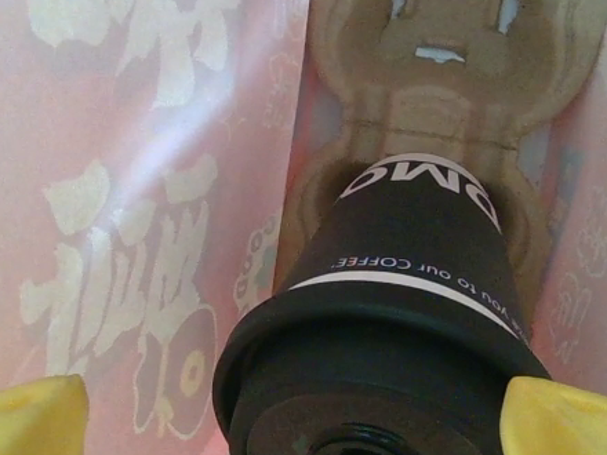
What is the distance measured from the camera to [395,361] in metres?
0.115

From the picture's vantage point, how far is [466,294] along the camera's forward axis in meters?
0.130

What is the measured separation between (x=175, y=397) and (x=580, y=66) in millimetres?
171

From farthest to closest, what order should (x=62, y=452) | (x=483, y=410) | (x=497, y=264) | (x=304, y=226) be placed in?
(x=304, y=226), (x=497, y=264), (x=483, y=410), (x=62, y=452)

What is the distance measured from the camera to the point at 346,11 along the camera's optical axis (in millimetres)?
198

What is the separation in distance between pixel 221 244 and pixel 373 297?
6.4cm

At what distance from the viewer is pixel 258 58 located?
0.555 ft

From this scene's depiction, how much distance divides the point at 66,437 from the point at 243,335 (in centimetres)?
5.0

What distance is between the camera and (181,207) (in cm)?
14.2

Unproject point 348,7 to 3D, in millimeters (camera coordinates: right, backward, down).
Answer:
(17, -197, -82)

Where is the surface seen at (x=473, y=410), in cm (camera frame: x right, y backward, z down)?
(3.4, -11.1, 3.7)

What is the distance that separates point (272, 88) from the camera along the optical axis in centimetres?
18.4

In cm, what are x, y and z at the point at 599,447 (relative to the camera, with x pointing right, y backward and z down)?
(3.7, -6.9, 2.8)

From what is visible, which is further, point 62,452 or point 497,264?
point 497,264

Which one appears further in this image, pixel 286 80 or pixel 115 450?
pixel 286 80

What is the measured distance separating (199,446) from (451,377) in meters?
0.094

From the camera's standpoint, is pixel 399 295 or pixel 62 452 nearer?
pixel 62 452

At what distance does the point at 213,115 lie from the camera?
147 millimetres

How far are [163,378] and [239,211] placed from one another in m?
0.058

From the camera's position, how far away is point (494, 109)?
199 mm

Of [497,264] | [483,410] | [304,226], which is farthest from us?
[304,226]

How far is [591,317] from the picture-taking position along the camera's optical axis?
0.528 feet

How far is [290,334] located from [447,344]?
0.036 metres
